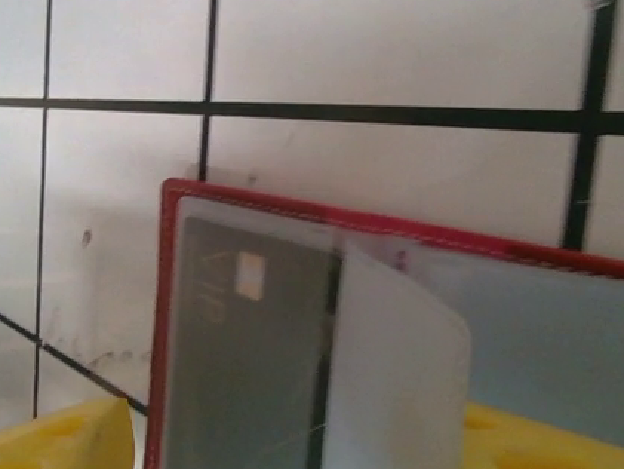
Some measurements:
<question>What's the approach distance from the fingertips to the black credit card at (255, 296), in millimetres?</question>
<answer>Around 52 millimetres.</answer>
